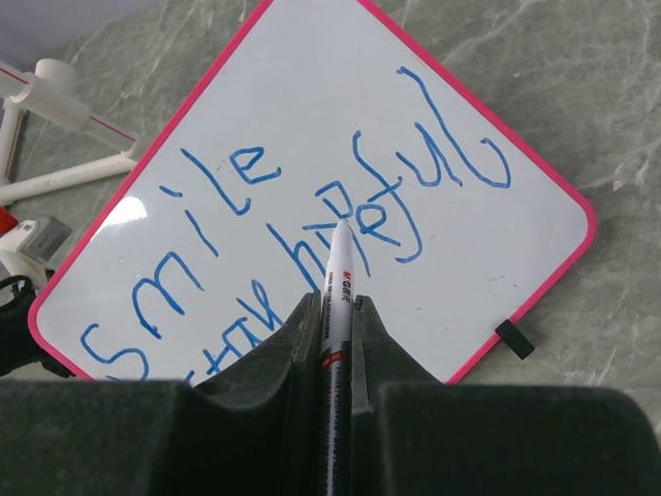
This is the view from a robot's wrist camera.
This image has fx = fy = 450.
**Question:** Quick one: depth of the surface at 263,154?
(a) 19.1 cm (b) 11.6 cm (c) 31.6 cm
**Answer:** c

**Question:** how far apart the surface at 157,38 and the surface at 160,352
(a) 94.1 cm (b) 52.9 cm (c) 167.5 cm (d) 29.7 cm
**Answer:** b

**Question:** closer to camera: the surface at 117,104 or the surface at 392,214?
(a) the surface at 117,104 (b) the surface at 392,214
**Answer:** b

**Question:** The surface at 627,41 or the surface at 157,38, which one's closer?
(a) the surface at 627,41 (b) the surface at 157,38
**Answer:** a

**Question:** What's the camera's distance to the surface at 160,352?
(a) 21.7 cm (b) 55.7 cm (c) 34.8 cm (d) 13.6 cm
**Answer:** c

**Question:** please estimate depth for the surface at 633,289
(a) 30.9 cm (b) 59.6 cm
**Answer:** a

